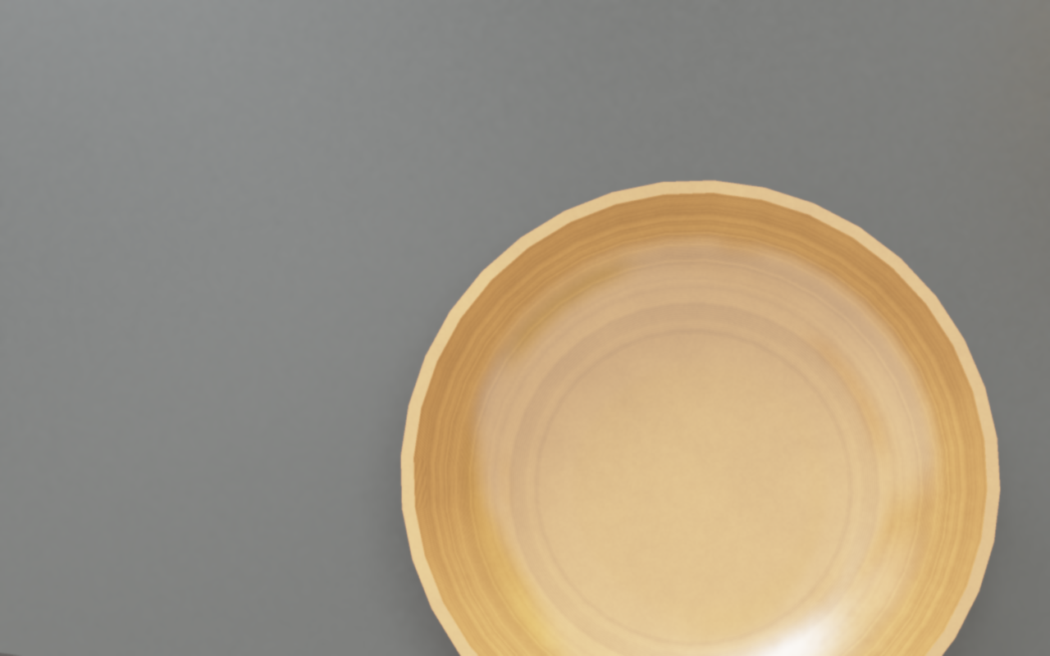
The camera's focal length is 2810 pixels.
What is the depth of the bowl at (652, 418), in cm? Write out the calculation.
True size ≈ 14.1 cm
Edges: (407, 418), (992, 418)
Apparent size = 992 - 407 = 585 px
Depth = focal length · true size / apparent size = 2810 · 14.1 / 585 = 67.7 cm
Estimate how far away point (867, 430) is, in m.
0.701
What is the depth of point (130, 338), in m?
0.712
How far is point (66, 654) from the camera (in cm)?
69.9
